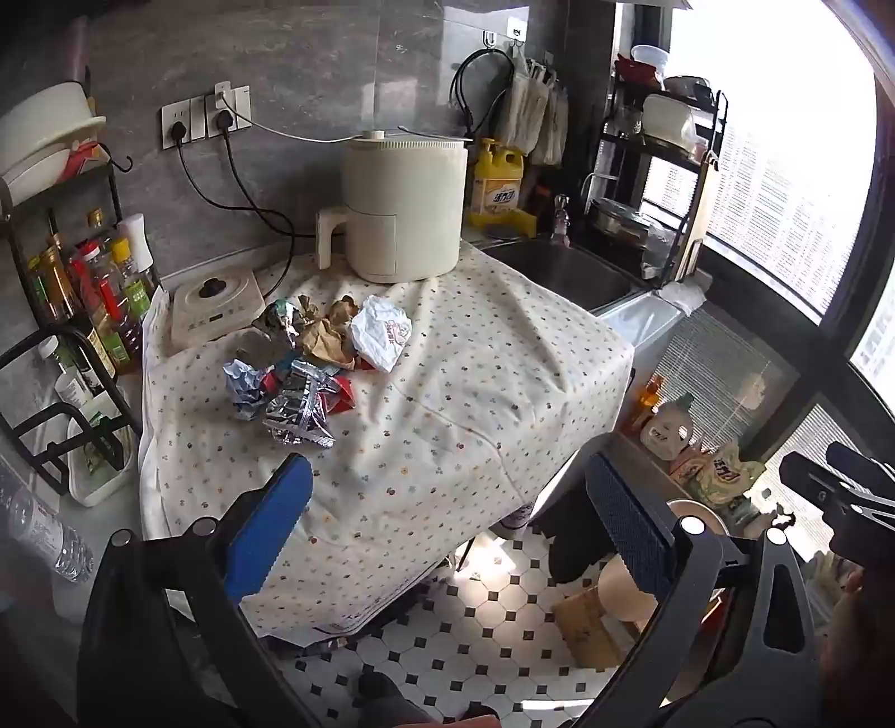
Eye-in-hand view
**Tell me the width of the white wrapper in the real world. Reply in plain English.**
To grasp the white wrapper, the gripper must open about 7.5 cm.

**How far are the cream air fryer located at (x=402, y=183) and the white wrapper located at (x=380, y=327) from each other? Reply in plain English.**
In the real scene, the cream air fryer located at (x=402, y=183) and the white wrapper located at (x=380, y=327) are separated by 23.7 cm, point to point.

